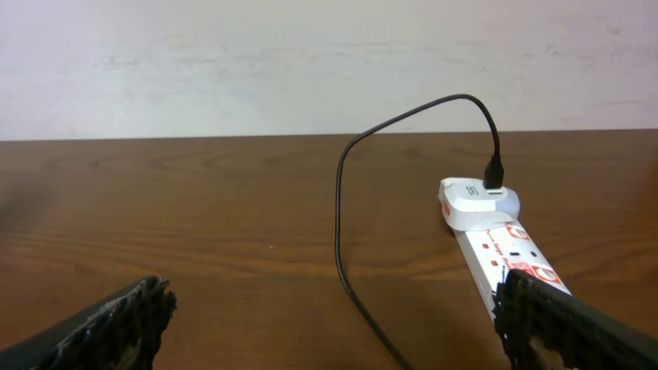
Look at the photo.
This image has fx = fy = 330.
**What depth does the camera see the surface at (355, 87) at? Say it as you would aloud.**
fifty-six centimetres

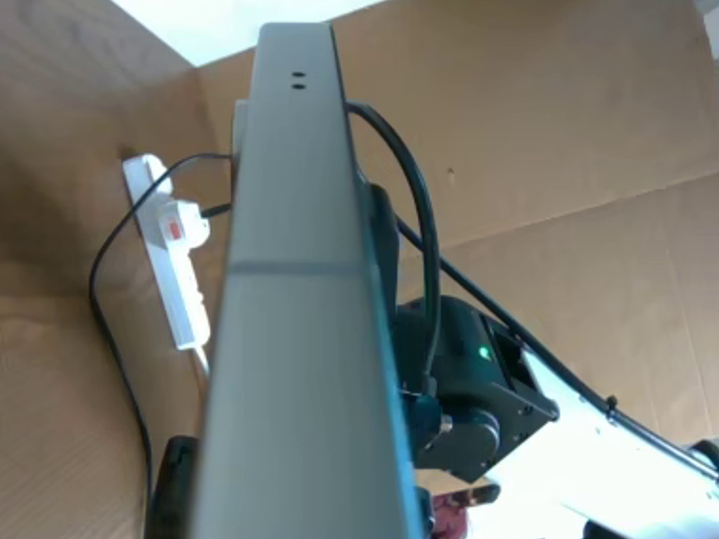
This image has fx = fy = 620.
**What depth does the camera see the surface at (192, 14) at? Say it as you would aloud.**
eighty-seven centimetres

